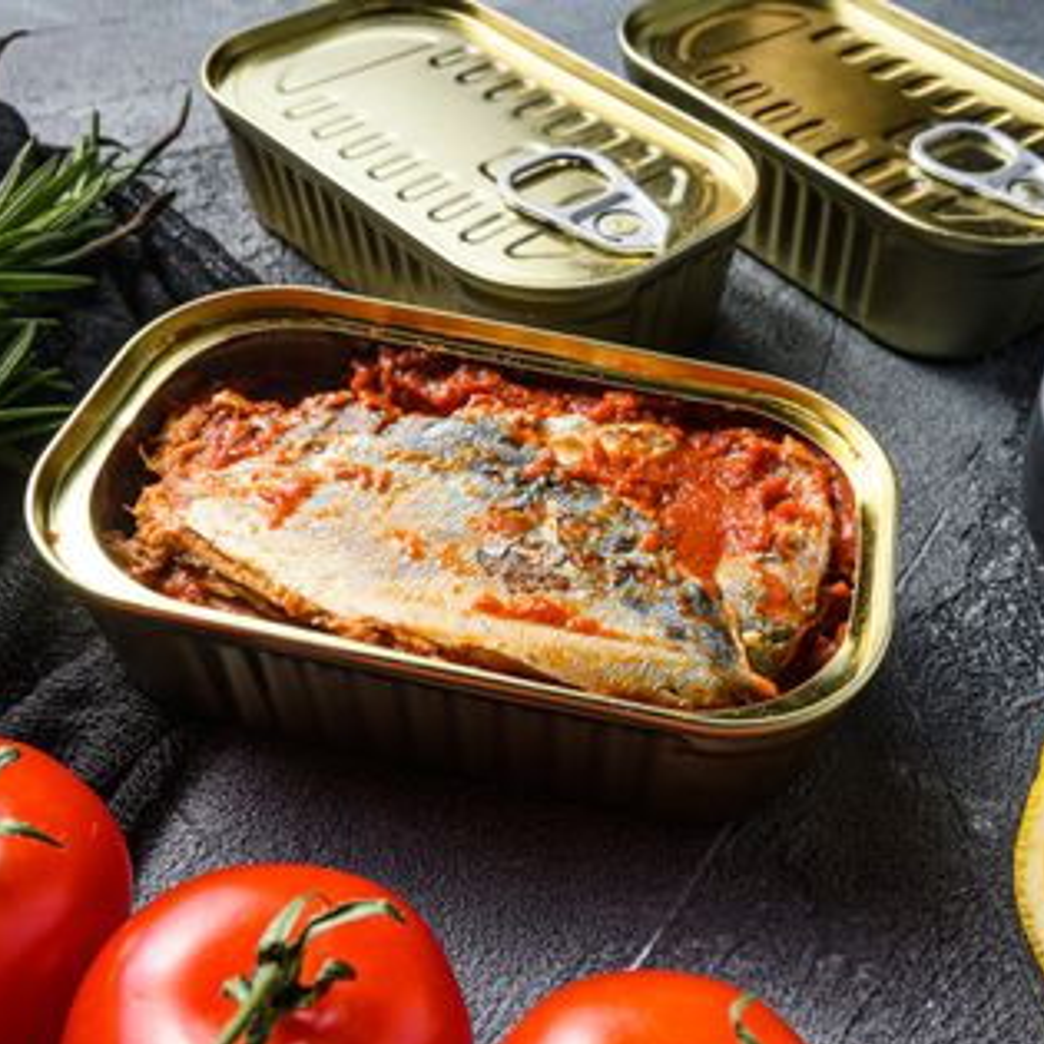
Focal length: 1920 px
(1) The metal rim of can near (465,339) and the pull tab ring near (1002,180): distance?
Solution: My estimate is 9.5 cm.
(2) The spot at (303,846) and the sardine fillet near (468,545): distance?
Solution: My estimate is 4.1 cm.
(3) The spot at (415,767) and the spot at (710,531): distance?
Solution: My estimate is 4.6 cm.
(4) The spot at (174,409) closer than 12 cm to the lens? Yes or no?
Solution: no
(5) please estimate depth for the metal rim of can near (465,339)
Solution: Its depth is about 24.8 cm.
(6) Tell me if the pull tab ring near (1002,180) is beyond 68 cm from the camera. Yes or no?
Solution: no
